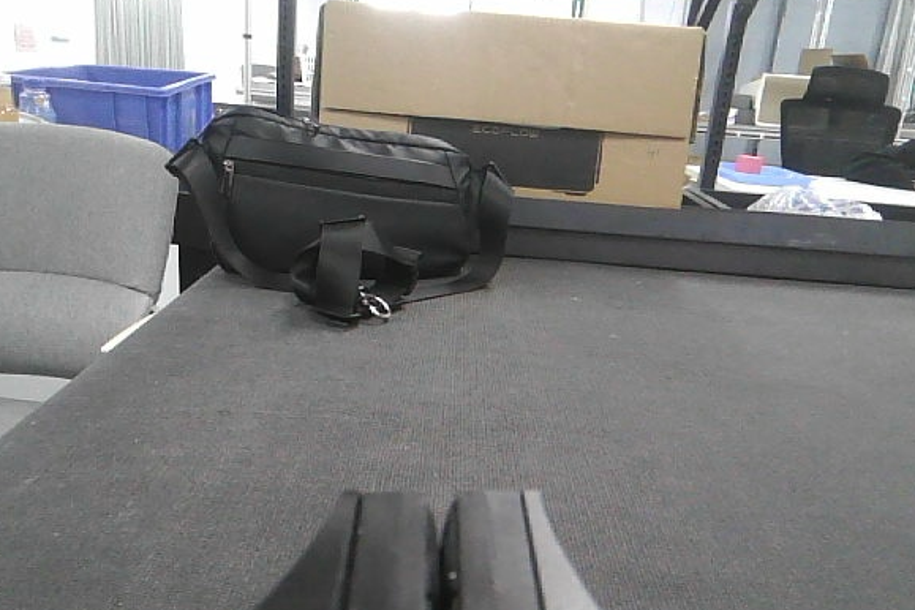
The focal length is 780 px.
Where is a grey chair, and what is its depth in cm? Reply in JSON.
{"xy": [41, 245], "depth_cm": 122.4}
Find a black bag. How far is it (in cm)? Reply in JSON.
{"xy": [342, 198], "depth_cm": 81.3}
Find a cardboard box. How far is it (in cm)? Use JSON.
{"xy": [508, 87], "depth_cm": 93.8}
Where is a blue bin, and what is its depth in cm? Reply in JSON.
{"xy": [114, 101], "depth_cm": 146.6}
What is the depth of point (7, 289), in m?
1.21
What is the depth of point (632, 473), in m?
0.47
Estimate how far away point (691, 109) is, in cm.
95.5
